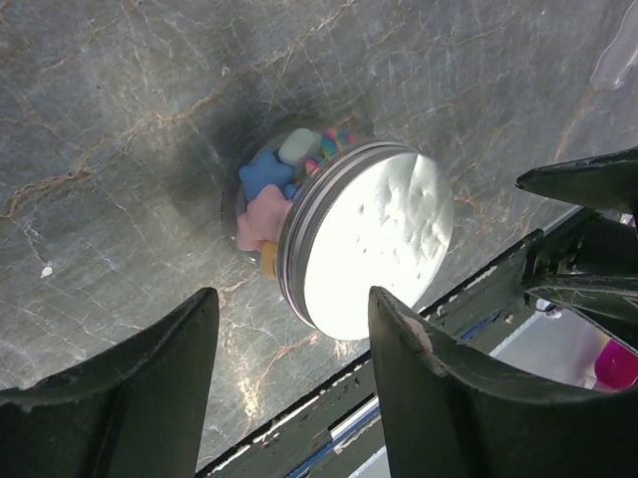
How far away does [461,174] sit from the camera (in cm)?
30.9

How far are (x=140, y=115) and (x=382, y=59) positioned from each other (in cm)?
12.9

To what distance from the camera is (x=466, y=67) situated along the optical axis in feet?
0.886

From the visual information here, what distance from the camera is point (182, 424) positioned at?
3.79 inches

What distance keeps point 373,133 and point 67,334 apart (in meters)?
0.180

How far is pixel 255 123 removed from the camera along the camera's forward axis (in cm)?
19.3

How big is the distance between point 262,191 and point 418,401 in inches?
4.64

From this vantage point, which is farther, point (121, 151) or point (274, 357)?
point (274, 357)

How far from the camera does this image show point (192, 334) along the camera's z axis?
0.347 ft

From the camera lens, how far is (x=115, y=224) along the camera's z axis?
169mm

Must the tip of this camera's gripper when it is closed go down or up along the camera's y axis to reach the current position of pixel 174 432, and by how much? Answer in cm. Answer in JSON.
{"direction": "down", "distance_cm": 2.3}

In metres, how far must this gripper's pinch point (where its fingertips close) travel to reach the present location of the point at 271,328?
0.104

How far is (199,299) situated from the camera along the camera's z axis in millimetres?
123

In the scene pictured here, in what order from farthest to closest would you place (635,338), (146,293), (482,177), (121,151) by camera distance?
(482,177) → (635,338) → (146,293) → (121,151)

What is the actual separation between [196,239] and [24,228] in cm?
6.8

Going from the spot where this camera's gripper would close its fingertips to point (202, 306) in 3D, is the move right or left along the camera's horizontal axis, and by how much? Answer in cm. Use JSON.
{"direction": "left", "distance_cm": 2.3}

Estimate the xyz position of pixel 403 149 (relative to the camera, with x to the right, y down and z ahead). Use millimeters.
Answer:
(31, -33, 162)

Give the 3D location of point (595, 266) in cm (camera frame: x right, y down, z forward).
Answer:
(28.1, 2.8, 45.0)

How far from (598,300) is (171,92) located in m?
0.202

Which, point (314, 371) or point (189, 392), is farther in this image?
point (314, 371)

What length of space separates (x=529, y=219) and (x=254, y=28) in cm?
32.6

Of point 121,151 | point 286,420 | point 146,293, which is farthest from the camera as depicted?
point 286,420

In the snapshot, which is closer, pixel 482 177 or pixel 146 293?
pixel 146 293

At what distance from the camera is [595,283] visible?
184 mm

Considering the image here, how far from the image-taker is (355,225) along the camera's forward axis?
0.517 ft

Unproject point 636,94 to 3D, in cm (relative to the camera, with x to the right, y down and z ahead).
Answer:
(32.4, -14.8, 45.5)

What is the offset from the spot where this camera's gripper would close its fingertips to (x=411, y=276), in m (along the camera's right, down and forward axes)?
(0.050, -0.002, 0.045)
